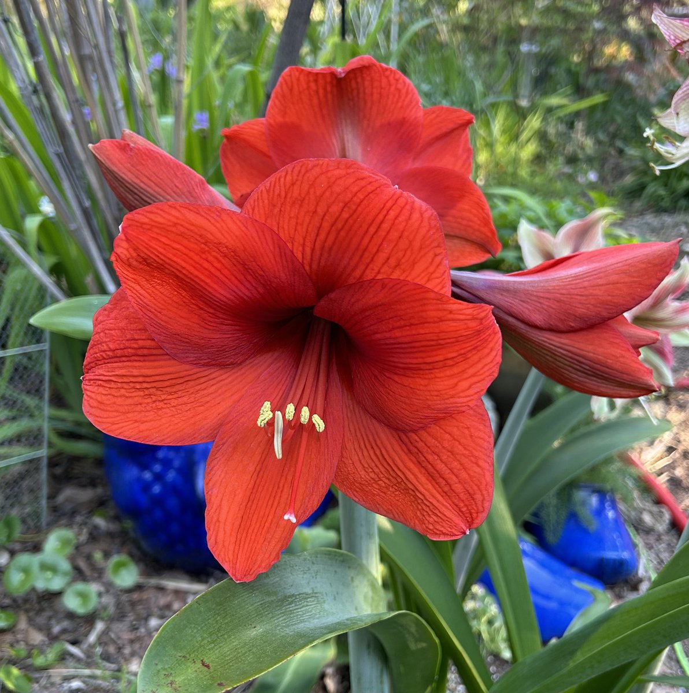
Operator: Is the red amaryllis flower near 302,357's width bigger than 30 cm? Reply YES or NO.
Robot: NO
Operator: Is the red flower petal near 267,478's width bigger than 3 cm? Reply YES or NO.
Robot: YES
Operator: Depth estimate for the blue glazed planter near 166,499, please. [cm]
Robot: Roughly 61.1 cm from the viewpoint.
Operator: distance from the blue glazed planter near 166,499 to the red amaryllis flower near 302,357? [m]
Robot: Estimated: 0.291 m.
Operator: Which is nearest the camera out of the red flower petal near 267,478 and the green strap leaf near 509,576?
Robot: I'd say the red flower petal.
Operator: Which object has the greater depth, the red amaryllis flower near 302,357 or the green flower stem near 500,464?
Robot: The farther one is the green flower stem.
